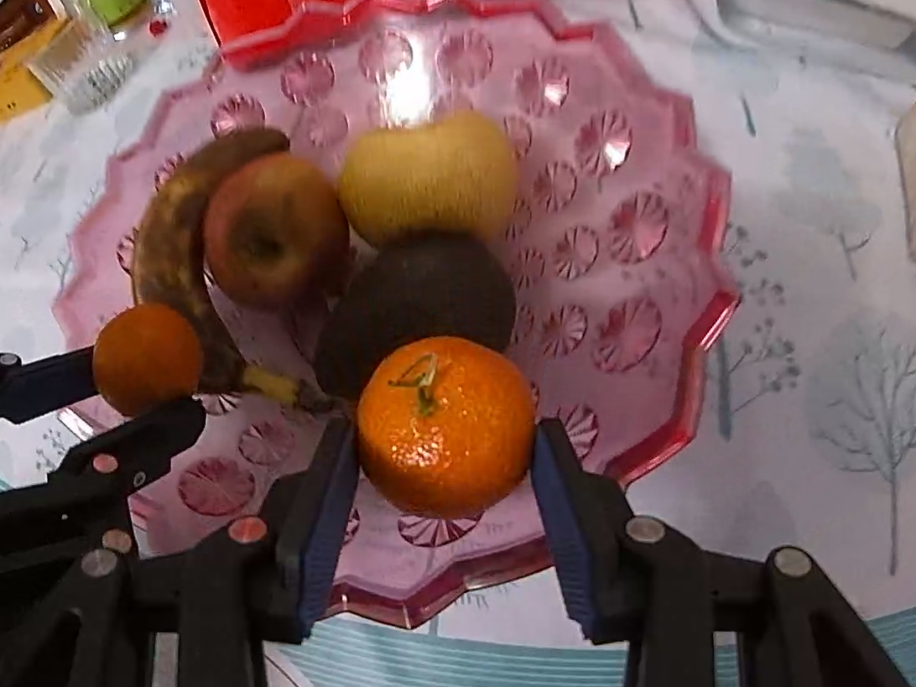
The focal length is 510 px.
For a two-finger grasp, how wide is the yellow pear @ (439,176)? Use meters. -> ~0.040 m
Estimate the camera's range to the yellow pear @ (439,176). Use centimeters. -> ~18.0 cm
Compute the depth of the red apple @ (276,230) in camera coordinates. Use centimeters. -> ~18.9 cm
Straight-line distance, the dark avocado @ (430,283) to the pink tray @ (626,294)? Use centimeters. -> ~6.9 cm
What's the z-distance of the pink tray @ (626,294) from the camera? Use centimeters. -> ~17.4 cm
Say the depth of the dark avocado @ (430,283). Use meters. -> ~0.171 m
